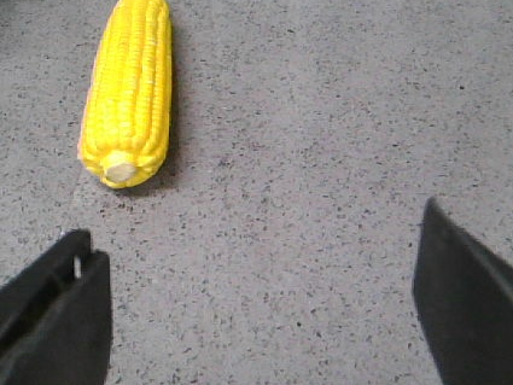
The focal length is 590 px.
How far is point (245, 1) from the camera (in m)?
0.471
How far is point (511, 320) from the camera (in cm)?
7.9
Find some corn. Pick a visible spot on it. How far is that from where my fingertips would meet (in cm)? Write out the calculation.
Where the fingertips would meet: at (262, 268), depth ≈ 11.7 cm
Corn: at (123, 138), depth ≈ 31.0 cm
Forward = object depth - fingertip depth = 31.0 - 11.7 = 19.3 cm
Right of the fingertips ≈ -6.8 cm
Down from the fingertips ≈ -1.5 cm
Straight-line distance = √(forward² + right² + down²) = √(19.3² + (-6.8)² + (-1.5)²) = 20.5 cm
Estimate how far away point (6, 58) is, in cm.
42.3
